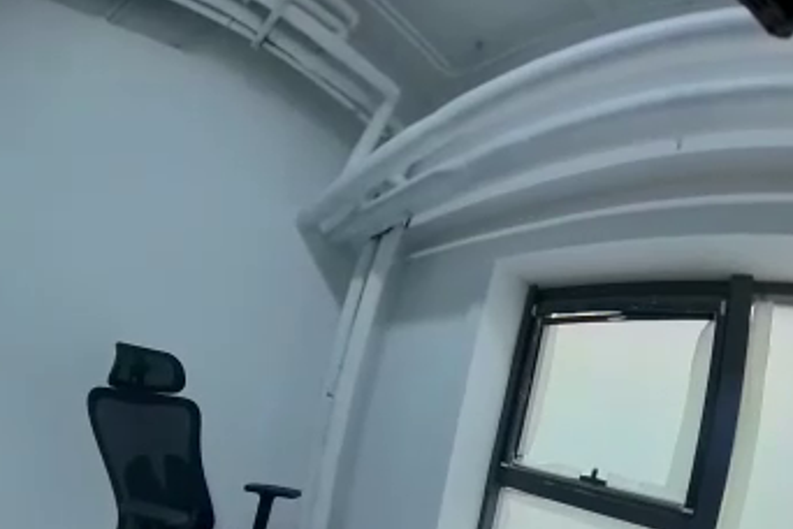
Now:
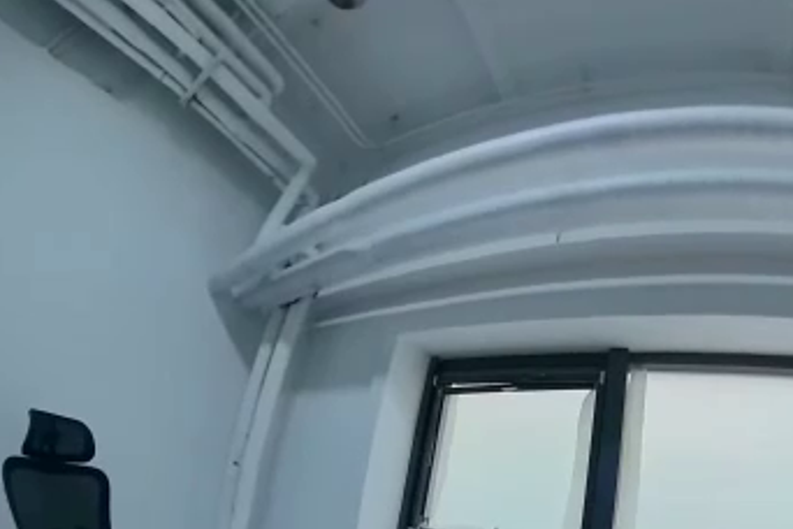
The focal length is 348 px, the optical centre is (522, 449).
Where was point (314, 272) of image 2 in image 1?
[405, 199]
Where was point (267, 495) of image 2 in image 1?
[360, 427]
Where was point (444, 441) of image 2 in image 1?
[542, 374]
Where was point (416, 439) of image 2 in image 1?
[513, 371]
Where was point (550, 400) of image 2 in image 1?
[663, 330]
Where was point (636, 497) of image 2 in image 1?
[754, 444]
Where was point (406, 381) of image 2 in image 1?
[504, 311]
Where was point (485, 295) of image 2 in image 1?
[592, 214]
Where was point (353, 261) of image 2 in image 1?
[446, 182]
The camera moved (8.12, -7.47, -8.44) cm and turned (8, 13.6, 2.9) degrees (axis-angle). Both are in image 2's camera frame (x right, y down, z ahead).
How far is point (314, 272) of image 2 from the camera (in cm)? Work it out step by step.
In image 1: (405, 199)
Lens distortion: too large to triangulate
Depth by eye ≈ 133.5 cm
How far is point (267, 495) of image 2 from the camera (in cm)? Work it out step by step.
In image 1: (360, 427)
Lens distortion: too large to triangulate
Depth by eye ≈ 161.4 cm
